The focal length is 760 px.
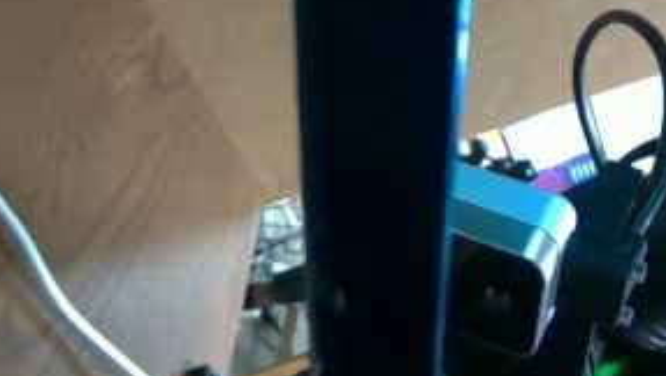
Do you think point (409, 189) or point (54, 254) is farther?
point (54, 254)

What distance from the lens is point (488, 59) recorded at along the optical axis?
2.966 feet

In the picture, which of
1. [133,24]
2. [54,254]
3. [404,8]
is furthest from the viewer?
[133,24]

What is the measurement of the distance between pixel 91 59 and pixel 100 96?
0.039m

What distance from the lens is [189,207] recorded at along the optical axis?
2.779 ft

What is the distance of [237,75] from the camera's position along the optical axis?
37.75 inches

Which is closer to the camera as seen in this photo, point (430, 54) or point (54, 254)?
point (430, 54)

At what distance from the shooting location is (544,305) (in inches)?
7.10

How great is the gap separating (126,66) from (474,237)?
27.71 inches

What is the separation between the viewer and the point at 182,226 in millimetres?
817

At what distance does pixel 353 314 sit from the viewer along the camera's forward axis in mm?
60

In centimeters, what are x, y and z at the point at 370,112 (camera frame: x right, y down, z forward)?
(0.3, -0.5, 5.1)

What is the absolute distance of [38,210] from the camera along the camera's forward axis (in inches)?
24.18

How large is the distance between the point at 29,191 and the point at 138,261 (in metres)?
0.141

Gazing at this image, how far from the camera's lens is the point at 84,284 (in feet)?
2.099

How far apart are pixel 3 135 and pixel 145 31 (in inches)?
12.40

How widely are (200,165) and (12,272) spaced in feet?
1.165

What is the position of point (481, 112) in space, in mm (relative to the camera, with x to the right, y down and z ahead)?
(191, -97, 952)

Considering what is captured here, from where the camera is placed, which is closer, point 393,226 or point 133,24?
point 393,226

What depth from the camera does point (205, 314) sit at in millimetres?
805

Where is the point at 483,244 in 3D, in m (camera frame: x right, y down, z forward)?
(0.035, 0.013, 0.174)

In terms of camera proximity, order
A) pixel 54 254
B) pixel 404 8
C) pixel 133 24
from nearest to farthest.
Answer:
pixel 404 8 < pixel 54 254 < pixel 133 24
